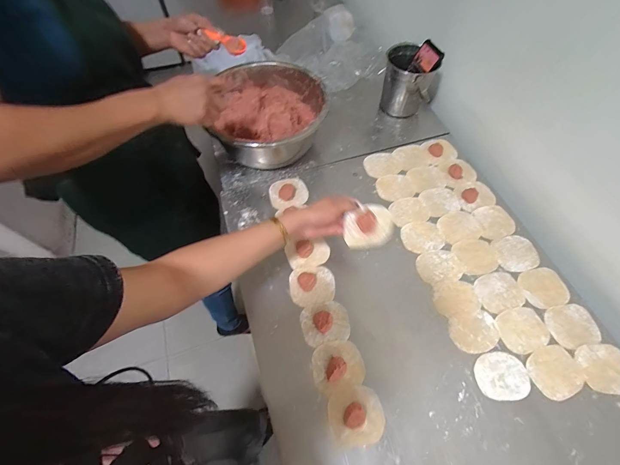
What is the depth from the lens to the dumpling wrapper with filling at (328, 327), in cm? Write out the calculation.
Edges: (301, 329), (348, 317)
True size parallel to the image plane ≈ 8.7 cm
Apparent size = √((348 − 301)² + (329 − 317)²) = 49 px
Focal length ≈ 300 px
Distance from the camera = focal length × true size ÷ apparent size = 300 × 8.7 ÷ 49 = 53.3 cm
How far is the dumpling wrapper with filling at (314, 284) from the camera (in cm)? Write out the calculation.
Edges: (289, 287), (335, 287)
True size parallel to the image plane ≈ 8.8 cm
Apparent size = 335 − 289 = 46 px
Distance from the camera = focal length × true size ÷ apparent size = 300 × 8.8 ÷ 46 = 57.4 cm
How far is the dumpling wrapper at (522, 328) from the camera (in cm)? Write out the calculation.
Edges: (507, 310), (529, 353)
True size parallel to the image plane ≈ 8.8 cm
Apparent size = √((529 − 507)² + (353 − 310)²) = 48 px
Distance from the camera = focal length × true size ÷ apparent size = 300 × 8.8 ÷ 48 = 55.0 cm
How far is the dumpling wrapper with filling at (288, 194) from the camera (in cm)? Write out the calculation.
Edges: (268, 194), (309, 194)
True size parallel to the image plane ≈ 9.2 cm
Apparent size = 309 − 268 = 41 px
Distance from the camera = focal length × true size ÷ apparent size = 300 × 9.2 ÷ 41 = 67.3 cm
